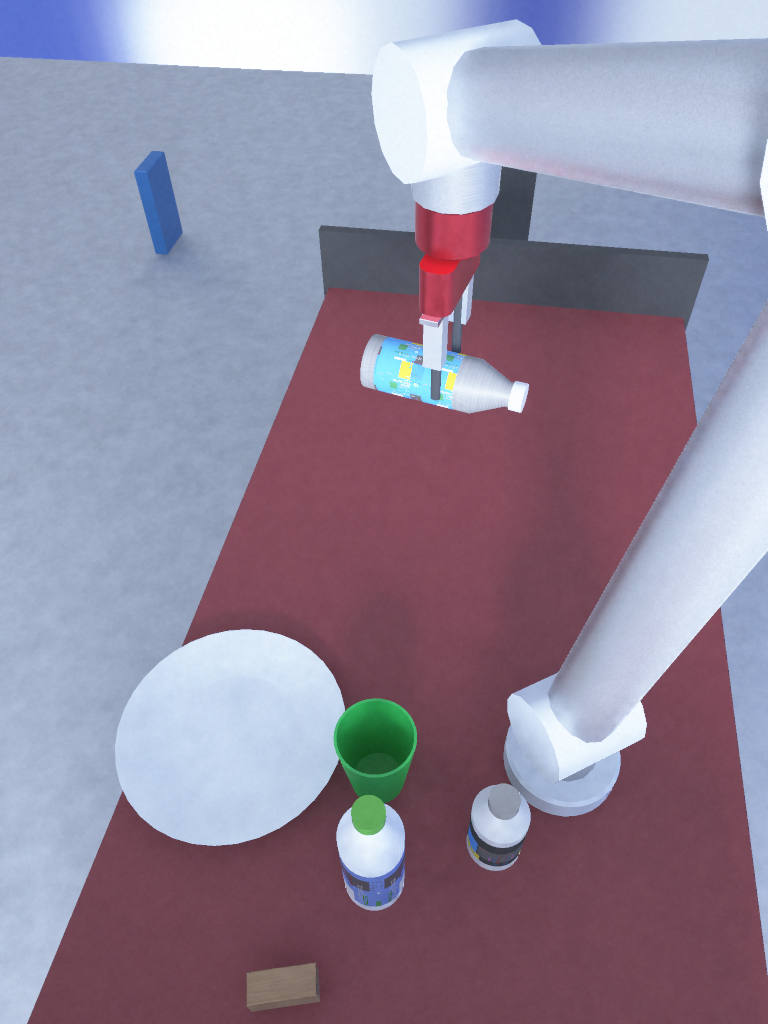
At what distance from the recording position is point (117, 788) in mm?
1678

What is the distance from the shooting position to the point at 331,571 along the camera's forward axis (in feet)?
3.46

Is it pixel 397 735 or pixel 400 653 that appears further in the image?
pixel 400 653

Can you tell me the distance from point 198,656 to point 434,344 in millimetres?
499

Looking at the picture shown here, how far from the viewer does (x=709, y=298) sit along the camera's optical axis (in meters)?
2.87

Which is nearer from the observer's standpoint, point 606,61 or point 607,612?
point 606,61

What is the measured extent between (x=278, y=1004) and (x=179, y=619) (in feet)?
4.41

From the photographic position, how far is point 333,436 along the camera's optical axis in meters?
1.23

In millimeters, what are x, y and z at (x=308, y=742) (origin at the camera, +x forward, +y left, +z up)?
(883, 87, -267)

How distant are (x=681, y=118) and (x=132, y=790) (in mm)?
801

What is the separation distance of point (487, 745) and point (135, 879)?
405 mm

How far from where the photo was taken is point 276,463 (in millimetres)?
1196

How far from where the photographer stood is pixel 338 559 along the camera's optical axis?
1.07 m

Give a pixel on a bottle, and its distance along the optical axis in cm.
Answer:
(457, 377), 76.7 cm

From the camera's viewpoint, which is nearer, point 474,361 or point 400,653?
point 474,361

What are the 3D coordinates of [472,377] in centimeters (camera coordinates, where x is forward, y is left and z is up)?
(76.3, -8.8, 13.4)

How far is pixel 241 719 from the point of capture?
0.91 m

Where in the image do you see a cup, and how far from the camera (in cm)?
(376, 747), 87.0 cm

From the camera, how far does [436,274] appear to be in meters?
0.65
